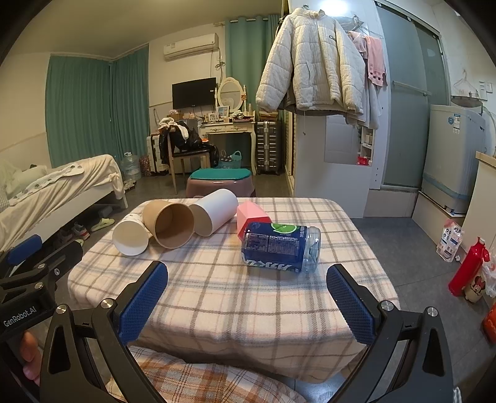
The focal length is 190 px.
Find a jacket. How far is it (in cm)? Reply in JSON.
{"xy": [333, 63], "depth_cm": 76.7}
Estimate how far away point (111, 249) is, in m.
0.32
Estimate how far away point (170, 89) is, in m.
2.42
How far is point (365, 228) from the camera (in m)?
1.23
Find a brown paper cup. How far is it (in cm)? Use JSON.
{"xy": [169, 221], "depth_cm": 38.0}
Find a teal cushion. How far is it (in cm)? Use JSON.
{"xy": [207, 174], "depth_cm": 94.0}
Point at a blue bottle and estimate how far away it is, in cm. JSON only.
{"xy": [281, 246], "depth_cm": 24.7}
